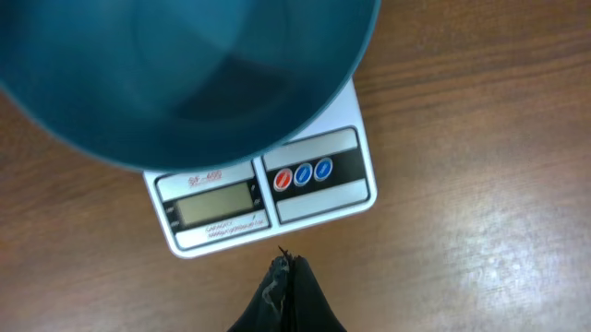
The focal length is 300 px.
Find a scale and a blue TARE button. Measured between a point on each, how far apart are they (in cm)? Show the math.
Scale: at (305, 185), depth: about 21.1 cm
Blue TARE button: at (323, 170), depth: about 20.9 cm
Difference in the image plane: about 1.7 cm
Depth difference = 21.1 - 20.9 = 0.2 cm
Total distance = sqrt(difference in the image plane^2 + depth difference^2) = sqrt(1.7^2 + 0.2^2) = 1.7 cm
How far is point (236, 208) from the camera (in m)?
0.210
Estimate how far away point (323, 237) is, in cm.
23.2
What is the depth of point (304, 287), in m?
0.072
